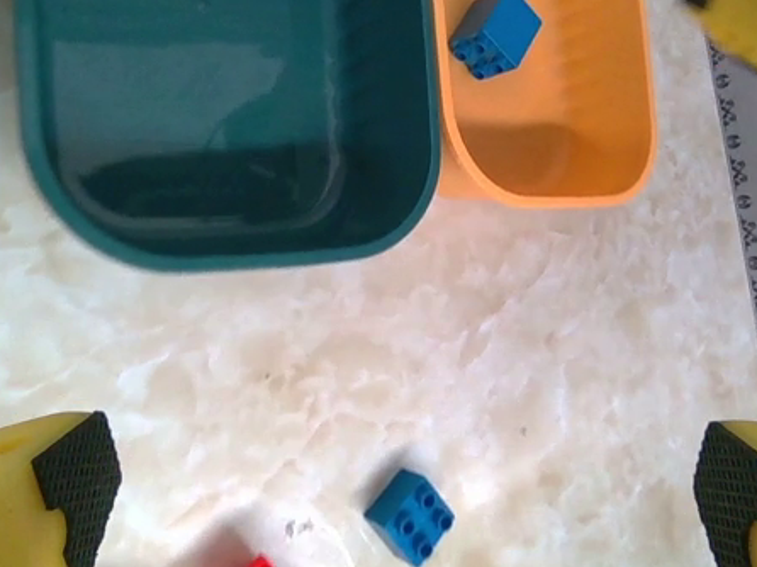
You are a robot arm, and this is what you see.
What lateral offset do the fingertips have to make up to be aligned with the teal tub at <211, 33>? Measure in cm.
Left 9 centimeters
